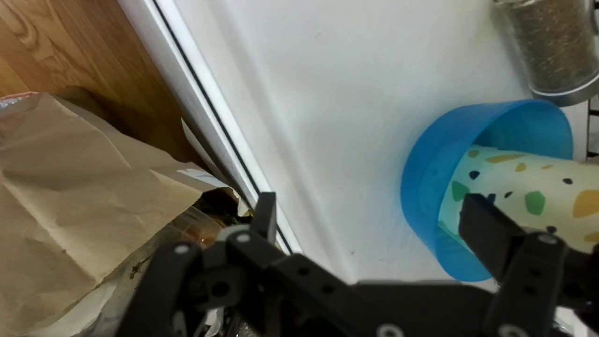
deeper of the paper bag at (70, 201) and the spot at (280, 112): paper bag at (70, 201)
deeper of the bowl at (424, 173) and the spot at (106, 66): spot at (106, 66)
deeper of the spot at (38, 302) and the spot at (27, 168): spot at (27, 168)
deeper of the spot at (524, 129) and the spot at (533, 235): spot at (524, 129)
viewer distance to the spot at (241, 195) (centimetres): 38
